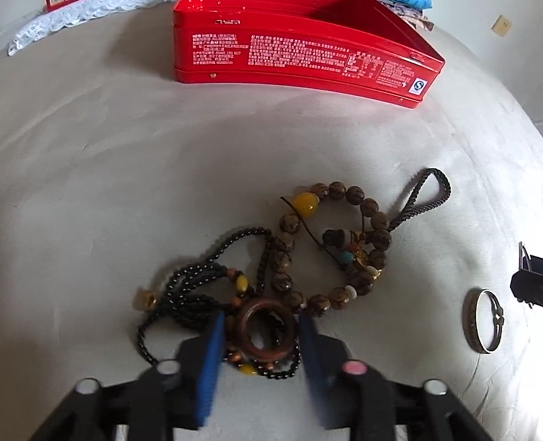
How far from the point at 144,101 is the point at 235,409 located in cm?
21.6

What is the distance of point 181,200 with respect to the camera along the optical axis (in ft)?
0.491

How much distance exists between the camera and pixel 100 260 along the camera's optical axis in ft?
0.410

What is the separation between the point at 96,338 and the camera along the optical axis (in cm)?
10.6

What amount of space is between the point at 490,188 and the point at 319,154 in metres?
0.200

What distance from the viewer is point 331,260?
148 millimetres

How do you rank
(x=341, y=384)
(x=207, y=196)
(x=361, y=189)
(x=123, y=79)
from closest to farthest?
(x=341, y=384)
(x=207, y=196)
(x=361, y=189)
(x=123, y=79)

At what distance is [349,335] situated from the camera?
0.130 metres

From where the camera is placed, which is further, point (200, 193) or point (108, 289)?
point (200, 193)

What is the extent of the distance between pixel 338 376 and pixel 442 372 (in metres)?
0.112

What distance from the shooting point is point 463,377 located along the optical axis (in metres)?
0.126

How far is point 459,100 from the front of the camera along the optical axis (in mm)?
303

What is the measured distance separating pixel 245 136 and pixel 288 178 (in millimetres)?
43

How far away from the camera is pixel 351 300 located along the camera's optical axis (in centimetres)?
13.9

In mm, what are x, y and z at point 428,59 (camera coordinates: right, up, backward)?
(144, 153, -191)

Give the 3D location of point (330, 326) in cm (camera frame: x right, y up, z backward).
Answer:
(3.1, -5.3, -13.0)

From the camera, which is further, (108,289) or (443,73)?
(443,73)
